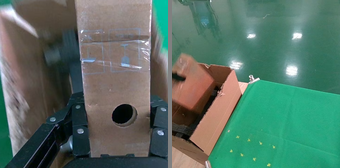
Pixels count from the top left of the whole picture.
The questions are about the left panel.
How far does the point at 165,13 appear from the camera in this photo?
0.412m

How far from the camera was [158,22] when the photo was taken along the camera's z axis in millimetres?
416

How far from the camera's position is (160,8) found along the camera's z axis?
413mm

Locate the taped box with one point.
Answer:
(115,69)

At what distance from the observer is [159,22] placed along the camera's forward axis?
0.415m

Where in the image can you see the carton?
[24,87]
